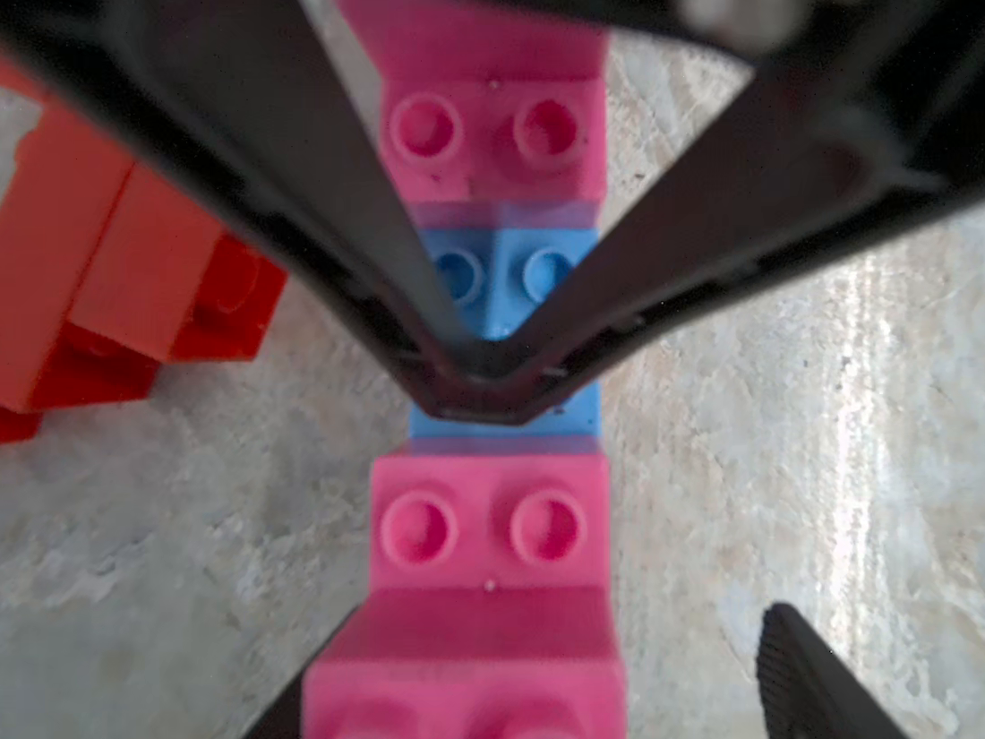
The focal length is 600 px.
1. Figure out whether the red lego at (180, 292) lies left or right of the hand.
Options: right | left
left
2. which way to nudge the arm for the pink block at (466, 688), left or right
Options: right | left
left
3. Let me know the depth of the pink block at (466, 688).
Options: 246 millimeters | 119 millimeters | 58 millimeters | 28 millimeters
58 millimeters
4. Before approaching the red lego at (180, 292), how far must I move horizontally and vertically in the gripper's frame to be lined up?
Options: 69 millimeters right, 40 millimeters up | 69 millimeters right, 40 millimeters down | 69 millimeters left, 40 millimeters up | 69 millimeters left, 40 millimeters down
69 millimeters left, 40 millimeters up
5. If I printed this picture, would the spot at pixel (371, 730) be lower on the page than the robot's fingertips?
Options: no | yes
yes
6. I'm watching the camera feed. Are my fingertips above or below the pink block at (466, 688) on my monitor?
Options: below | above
above
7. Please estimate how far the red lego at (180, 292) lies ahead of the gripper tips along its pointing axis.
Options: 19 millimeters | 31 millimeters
31 millimeters
